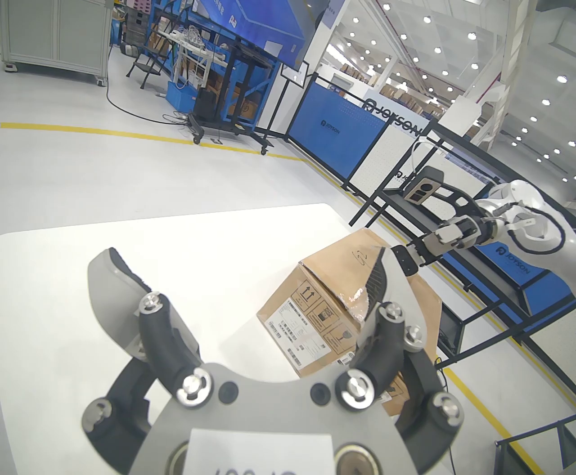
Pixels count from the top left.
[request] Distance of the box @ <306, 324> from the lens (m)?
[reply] approximately 0.3 meters
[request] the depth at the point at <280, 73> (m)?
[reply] approximately 3.0 meters
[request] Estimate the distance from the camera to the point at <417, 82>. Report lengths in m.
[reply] approximately 4.5 meters
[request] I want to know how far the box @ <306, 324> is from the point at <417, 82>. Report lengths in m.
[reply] approximately 6.4 meters
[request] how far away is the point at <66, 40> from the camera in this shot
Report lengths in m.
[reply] approximately 1.9 meters
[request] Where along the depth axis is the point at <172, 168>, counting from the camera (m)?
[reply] approximately 1.8 meters
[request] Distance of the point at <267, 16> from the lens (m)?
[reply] approximately 1.9 meters
